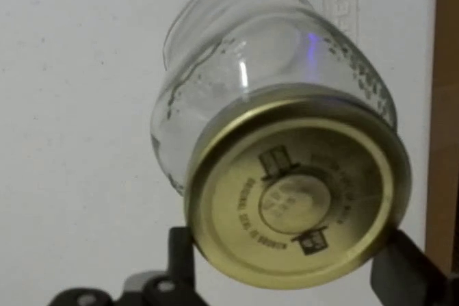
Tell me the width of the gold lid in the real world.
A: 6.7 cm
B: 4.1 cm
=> A
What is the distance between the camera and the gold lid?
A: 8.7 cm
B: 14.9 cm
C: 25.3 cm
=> B
